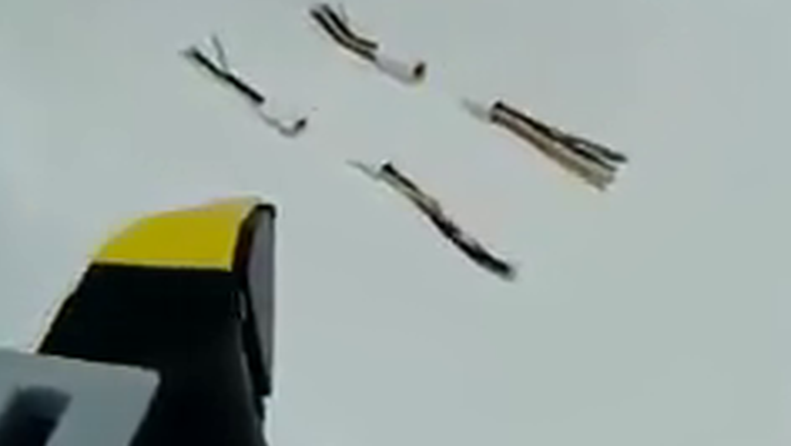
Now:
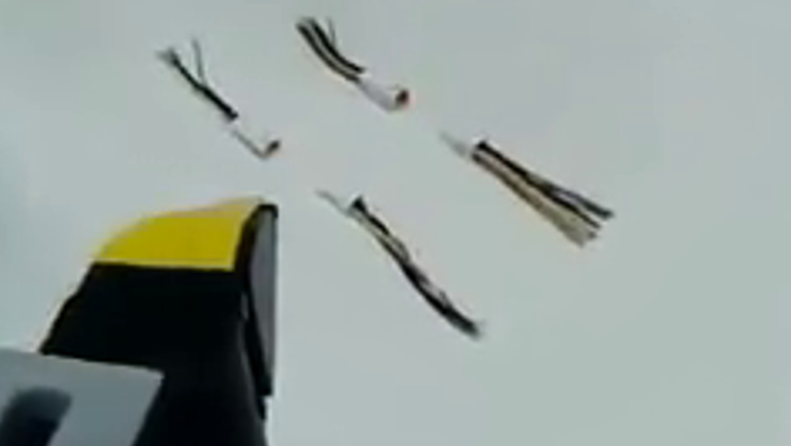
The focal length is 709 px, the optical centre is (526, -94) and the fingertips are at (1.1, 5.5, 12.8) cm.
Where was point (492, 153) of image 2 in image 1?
[510, 112]
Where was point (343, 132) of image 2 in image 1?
[366, 105]
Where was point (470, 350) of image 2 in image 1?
[500, 297]
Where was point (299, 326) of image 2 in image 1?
[303, 314]
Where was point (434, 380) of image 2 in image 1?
[460, 334]
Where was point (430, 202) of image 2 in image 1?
[454, 162]
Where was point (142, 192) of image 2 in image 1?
[155, 185]
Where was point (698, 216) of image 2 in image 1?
[707, 158]
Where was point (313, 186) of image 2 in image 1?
[341, 156]
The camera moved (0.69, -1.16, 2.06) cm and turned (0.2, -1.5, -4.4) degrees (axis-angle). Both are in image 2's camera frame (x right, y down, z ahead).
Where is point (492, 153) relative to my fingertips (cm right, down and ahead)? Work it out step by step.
Match in image 1: (510, 112)
Lens distortion: too large to triangulate
Depth ≈ 29.8 cm
Right of the camera ≈ -1.5 cm
Down from the camera ≈ 10.9 cm
Offset = (right, down, depth) − fingertips = (-1.5, 10.9, 29.8) − (1.1, 5.5, 12.8) = (-2.6, 5.4, 17.0) cm
Between the fingers? no
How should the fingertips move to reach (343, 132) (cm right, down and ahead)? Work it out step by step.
Match in image 1: (366, 105)
Lens distortion: too large to triangulate
Depth ≈ 30.5 cm
Right of the camera ≈ -8.3 cm
Down from the camera ≈ 10.4 cm
Offset = (right, down, depth) − fingertips = (-8.3, 10.4, 30.5) − (1.1, 5.5, 12.8) = (-9.4, 4.9, 17.7) cm
Between the fingers? no
